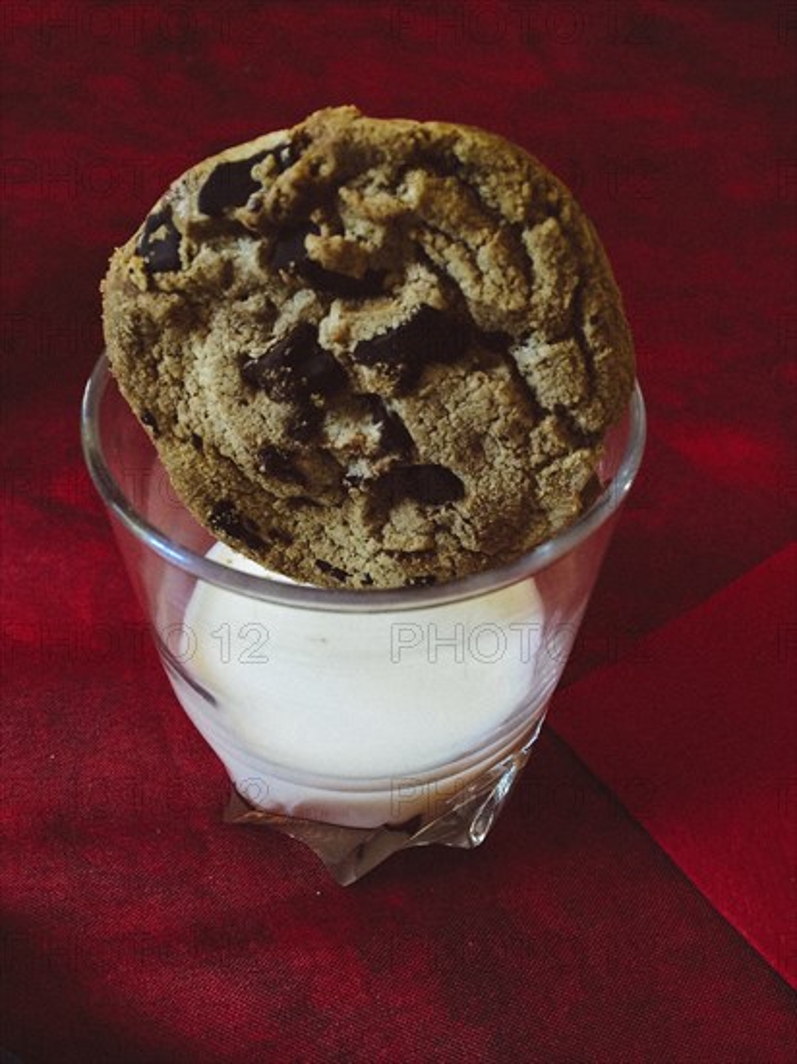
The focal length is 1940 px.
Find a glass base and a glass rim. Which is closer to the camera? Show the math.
Glass base: pixel (395, 838), depth ≈ 34.4 cm
Glass rim: pixel (353, 596), depth ≈ 27.6 cm
Depths: 27.6 < 34.4
Closer: glass rim
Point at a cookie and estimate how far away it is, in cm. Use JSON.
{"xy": [374, 347], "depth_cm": 27.5}
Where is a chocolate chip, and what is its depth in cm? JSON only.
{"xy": [416, 343], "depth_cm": 27.5}
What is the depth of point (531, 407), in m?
0.282
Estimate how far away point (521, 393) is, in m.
0.281
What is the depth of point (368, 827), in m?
0.344
